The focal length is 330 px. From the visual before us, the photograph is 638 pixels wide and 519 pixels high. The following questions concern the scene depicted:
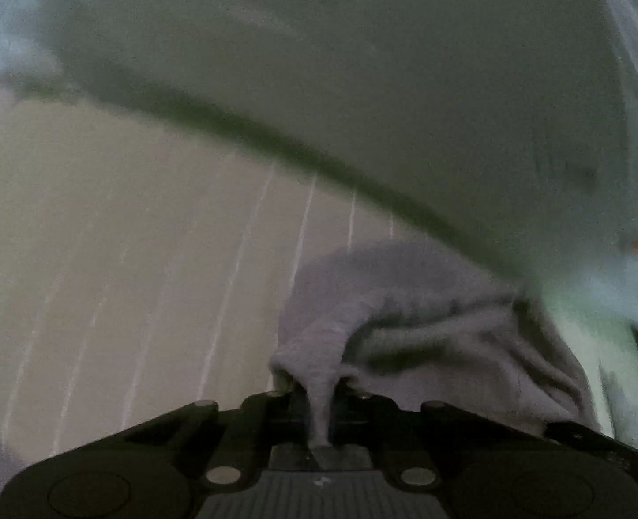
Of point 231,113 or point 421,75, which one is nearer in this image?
point 421,75

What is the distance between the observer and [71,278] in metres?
0.17

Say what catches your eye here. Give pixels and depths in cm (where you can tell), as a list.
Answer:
- grey garment (432, 316)
- pale green gridded bed sheet (122, 268): 18.4 cm

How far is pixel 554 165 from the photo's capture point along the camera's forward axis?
0.643 ft

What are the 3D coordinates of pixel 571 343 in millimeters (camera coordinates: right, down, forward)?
(305, 94, 296)

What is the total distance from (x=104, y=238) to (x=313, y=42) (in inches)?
7.76

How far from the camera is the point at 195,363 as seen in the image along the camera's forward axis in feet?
0.56

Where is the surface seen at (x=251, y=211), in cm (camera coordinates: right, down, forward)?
(-5.1, -3.7, 24.2)

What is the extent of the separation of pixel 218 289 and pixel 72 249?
0.11 meters

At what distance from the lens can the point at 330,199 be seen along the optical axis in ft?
0.91

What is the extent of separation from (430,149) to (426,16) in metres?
0.11

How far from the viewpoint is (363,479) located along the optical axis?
5.2 cm

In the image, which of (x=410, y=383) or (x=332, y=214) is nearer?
(x=410, y=383)

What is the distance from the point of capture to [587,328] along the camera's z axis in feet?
1.09

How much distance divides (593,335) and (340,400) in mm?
450

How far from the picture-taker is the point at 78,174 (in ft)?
0.68

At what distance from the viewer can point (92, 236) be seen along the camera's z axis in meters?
0.19

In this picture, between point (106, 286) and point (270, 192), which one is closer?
point (106, 286)
